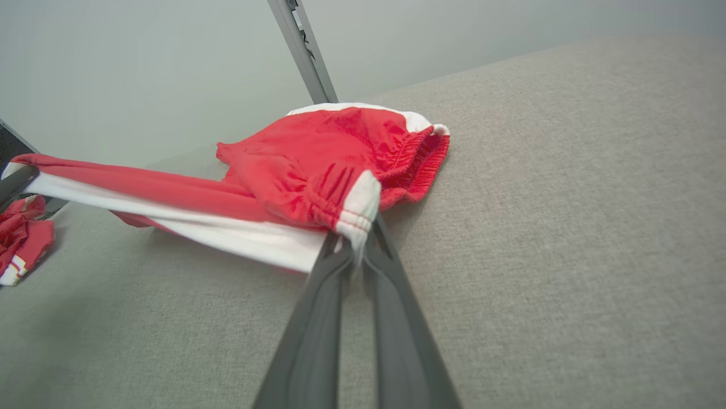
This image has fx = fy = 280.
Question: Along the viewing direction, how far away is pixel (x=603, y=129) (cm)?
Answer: 20.7 centimeters

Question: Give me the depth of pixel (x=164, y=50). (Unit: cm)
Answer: 62.8 centimeters

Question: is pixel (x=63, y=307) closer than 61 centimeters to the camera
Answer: Yes

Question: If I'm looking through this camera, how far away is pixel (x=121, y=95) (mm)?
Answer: 714 millimeters

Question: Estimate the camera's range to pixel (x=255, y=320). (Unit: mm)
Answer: 184 millimeters

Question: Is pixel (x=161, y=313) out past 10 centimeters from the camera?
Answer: Yes

